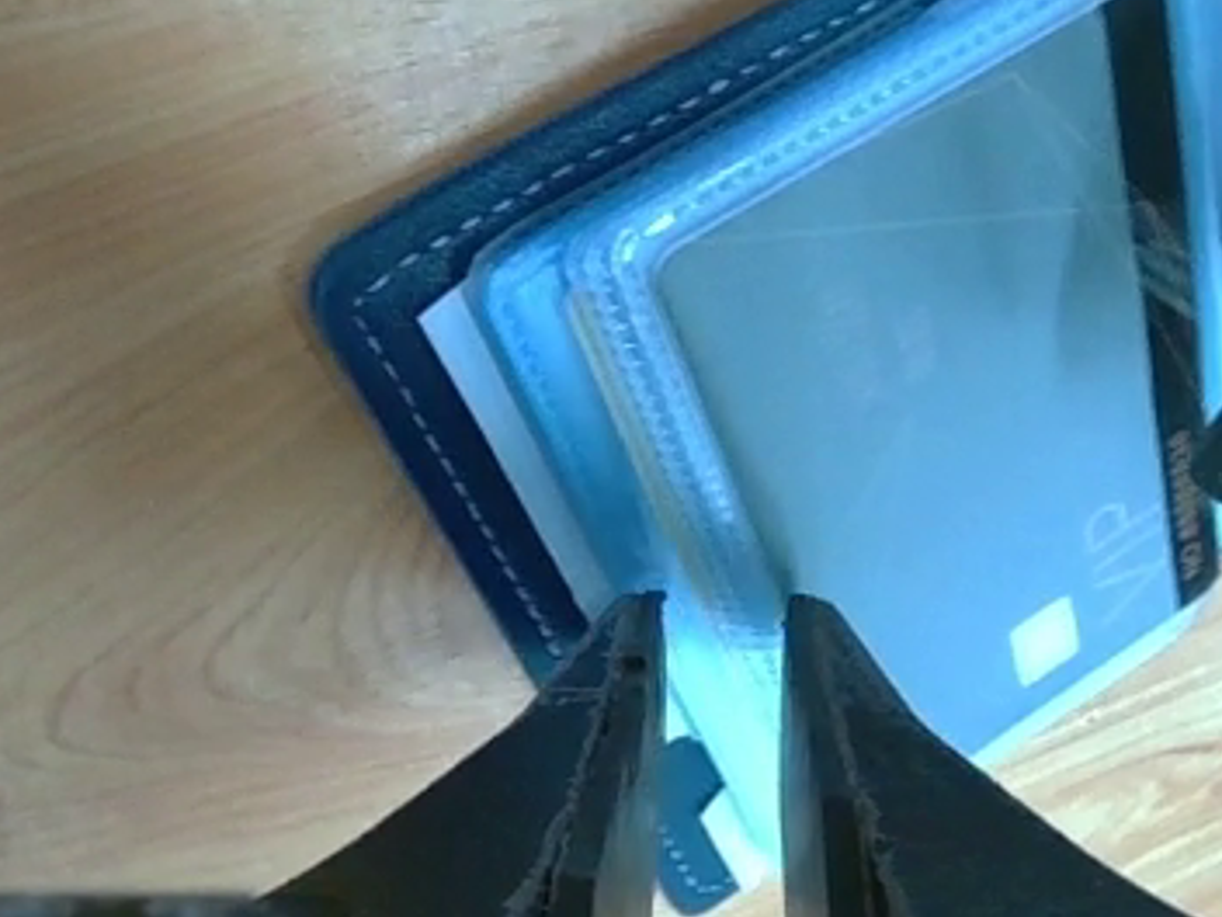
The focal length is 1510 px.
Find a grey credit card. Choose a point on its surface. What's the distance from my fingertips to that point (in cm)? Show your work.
Where the fingertips would meet: pixel (717, 621), depth ≈ 14.9 cm
Grey credit card: pixel (935, 310), depth ≈ 14.4 cm
Forward = object depth - fingertip depth = 14.4 - 14.9 = -0.5 cm
Right of the fingertips ≈ 2.1 cm
Down from the fingertips ≈ -3.0 cm
Total distance = √(forward² + right² + down²) = √((-0.5)² + 2.1² + (-3.0)²) = 3.7 cm
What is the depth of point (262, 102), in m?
0.113
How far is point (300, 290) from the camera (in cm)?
12.2
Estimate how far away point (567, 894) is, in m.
0.077
